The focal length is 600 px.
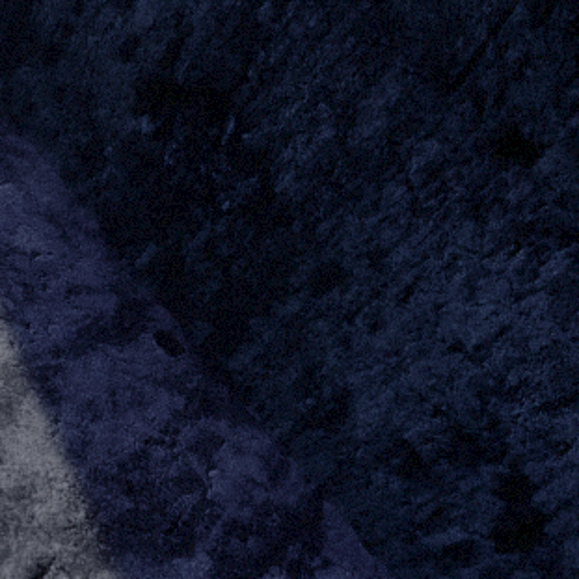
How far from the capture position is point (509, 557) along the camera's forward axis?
2.88 m

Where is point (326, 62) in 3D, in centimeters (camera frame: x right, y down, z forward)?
(20, -105, 293)

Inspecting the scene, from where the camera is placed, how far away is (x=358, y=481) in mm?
3235

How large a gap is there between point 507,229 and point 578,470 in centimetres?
122

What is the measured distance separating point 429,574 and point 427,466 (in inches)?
26.3

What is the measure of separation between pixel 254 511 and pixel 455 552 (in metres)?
1.12

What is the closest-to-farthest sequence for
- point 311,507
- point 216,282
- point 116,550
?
point 116,550, point 311,507, point 216,282

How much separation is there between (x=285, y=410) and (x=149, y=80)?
1.90 meters

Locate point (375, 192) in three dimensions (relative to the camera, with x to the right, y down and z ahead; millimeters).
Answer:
(429, -457, 2918)

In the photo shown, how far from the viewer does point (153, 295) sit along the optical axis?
3.64 m

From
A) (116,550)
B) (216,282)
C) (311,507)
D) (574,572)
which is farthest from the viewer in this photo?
(216,282)

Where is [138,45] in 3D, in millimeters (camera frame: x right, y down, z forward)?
(-743, -1238, 3408)

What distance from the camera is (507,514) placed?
285 cm

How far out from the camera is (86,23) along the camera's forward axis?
3538 mm

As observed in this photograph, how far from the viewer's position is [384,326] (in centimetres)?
301

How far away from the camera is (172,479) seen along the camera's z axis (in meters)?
2.79

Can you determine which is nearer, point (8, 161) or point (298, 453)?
point (298, 453)

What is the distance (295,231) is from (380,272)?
1.66ft

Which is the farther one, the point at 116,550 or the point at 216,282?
the point at 216,282

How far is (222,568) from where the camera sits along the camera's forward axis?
8.54 ft

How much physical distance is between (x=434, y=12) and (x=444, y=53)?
16 centimetres

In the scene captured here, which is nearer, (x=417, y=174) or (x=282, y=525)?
(x=417, y=174)

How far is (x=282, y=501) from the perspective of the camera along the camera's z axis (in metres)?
3.11
